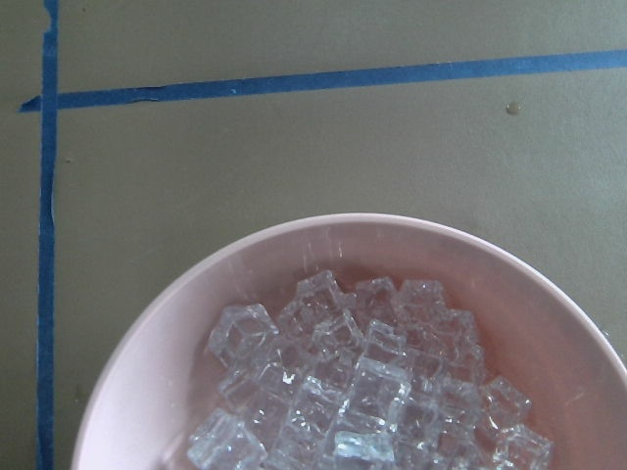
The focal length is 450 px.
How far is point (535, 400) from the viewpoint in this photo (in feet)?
0.668

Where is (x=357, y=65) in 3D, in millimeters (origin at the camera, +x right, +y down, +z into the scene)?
(25, -100, 268)

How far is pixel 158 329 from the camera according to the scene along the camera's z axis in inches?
6.79

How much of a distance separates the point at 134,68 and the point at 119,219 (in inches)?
3.67

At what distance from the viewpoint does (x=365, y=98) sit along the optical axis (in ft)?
0.873

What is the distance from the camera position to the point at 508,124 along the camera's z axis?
0.260m

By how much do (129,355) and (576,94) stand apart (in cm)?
26.9

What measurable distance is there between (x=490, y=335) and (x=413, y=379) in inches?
1.65

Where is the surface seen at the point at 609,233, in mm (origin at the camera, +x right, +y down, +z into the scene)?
(165, 0, 252)

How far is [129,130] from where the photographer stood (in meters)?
0.272

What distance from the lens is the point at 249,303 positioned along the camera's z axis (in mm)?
216

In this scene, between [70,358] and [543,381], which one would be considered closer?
[543,381]

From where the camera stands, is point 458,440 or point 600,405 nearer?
point 600,405

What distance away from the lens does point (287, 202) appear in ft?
0.864

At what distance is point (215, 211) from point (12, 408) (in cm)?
16.3

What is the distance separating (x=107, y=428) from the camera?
0.168m

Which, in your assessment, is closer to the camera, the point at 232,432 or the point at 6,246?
the point at 232,432

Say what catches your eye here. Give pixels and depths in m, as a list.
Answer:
- ice (352, 393): 0.205 m
